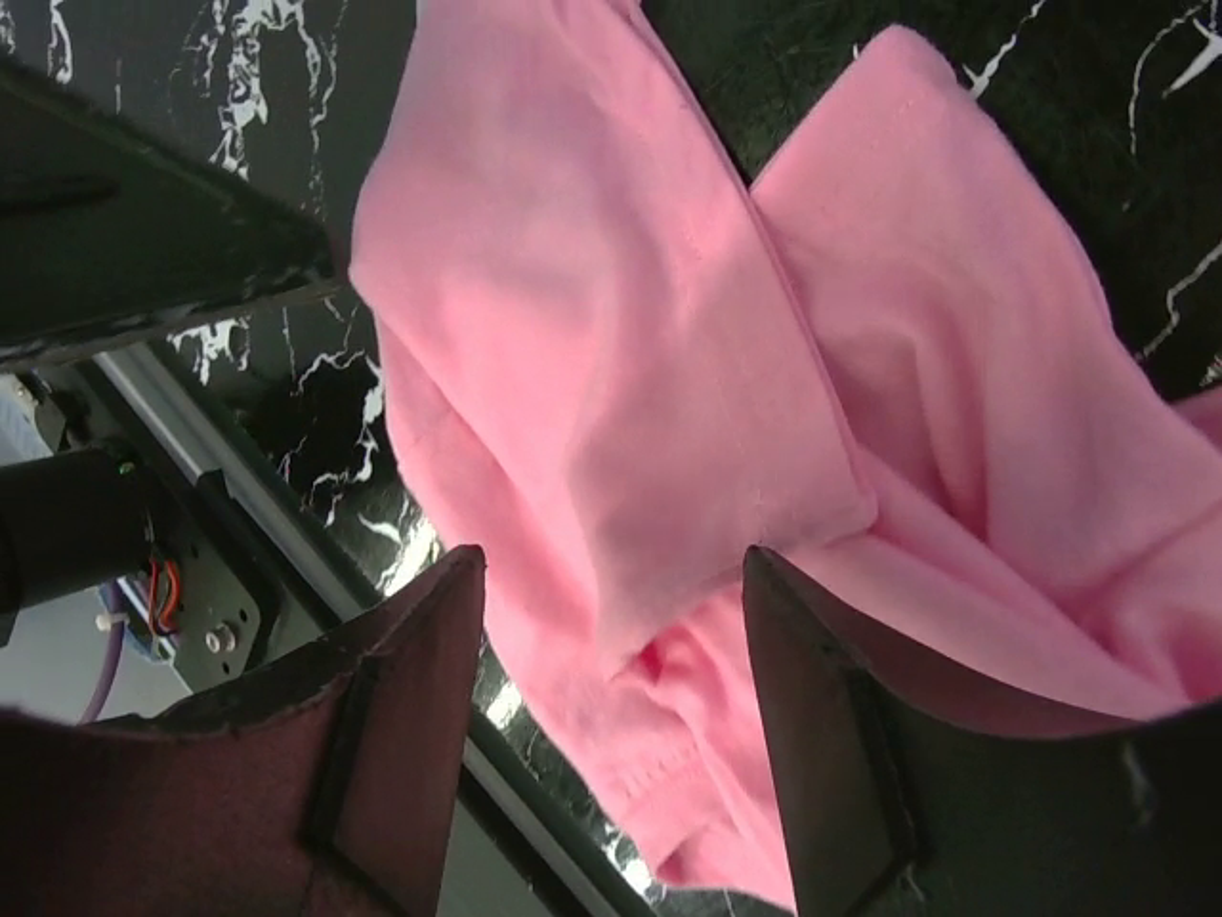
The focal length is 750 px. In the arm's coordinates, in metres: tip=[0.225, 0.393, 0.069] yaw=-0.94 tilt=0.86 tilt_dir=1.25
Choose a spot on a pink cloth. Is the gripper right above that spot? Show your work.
Pink cloth: at (854, 367)
Spot straight below the gripper: (655, 541)
Offset right in the picture: about 0.034 m
Offset up in the picture: about 0.037 m
Picture right, in the arm's axes = (cos(yaw), sin(yaw)) = (cos(-0.94), sin(-0.94)) = (0.590, -0.808)
Picture up, in the arm's axes = (-sin(yaw), cos(yaw)) = (0.808, 0.590)
Move = offset right * picture right + offset up * picture up = 0.034 * (0.590, -0.808) + 0.037 * (0.808, 0.590) = (0.050, -0.006) m
New position = tip + move = (0.225, 0.393) + (0.050, -0.006) = (0.275, 0.387) m
Length of the move = sqrt(0.050^2 + (-0.006)^2) = 0.050 m
Lined up (within 0.02 m)? 0.050 >= 0.02, so no
